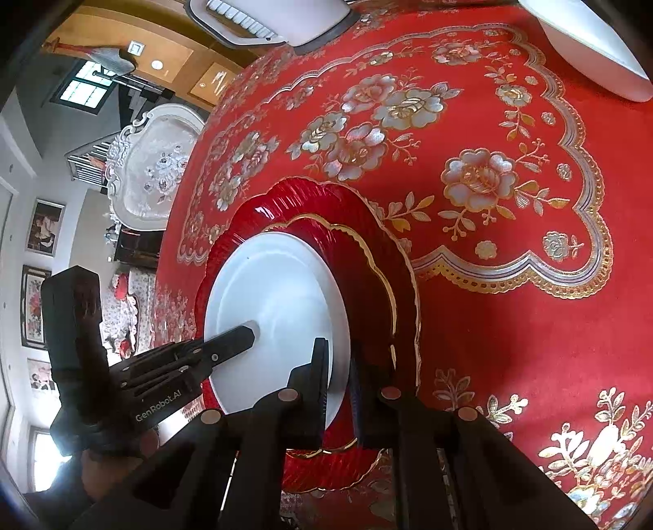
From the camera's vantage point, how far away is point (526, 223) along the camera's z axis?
104 mm

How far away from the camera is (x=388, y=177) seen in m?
0.161

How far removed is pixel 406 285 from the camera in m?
0.097

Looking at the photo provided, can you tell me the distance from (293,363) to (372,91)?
244mm

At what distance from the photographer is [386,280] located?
0.108 m

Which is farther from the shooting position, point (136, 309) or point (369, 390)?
point (136, 309)

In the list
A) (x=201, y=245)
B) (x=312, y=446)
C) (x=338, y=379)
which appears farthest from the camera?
(x=201, y=245)

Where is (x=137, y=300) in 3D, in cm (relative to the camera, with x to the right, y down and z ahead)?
(-256.8, 25.9, 255.5)

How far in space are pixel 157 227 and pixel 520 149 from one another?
40.48 inches

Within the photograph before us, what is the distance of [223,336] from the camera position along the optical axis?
165 millimetres

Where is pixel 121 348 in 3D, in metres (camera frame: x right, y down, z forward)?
(-3.059, 0.982, 2.575)

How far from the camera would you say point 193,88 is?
2.678 ft

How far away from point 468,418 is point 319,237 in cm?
11.9

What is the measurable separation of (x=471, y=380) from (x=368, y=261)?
8.4 cm

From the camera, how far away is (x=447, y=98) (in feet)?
0.452

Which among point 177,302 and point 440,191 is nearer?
point 440,191

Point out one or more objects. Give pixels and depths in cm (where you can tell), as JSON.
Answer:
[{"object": "white plate", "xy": [277, 309], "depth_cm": 18.2}, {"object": "white appliance", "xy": [269, 16]}, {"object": "ornate white chair", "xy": [150, 175], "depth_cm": 67.4}]

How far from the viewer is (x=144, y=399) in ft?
0.292
